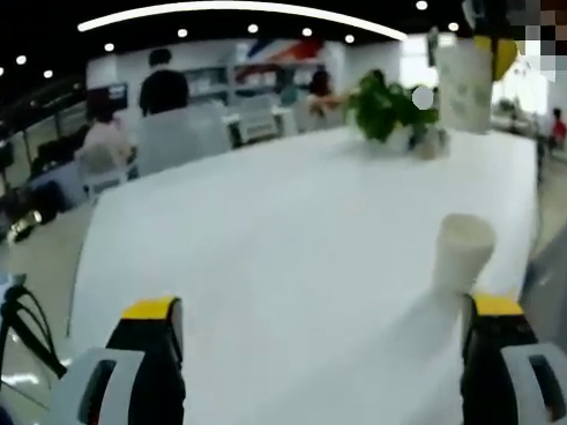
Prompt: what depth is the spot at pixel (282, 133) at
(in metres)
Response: 3.18 m

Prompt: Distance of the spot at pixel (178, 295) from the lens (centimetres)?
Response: 34 cm

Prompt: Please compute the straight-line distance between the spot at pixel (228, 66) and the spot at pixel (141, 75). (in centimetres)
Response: 192 cm

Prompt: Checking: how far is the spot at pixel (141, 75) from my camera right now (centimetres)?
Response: 384 cm

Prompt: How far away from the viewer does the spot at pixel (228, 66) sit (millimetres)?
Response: 4561 mm

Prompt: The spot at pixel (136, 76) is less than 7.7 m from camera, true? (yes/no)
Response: yes

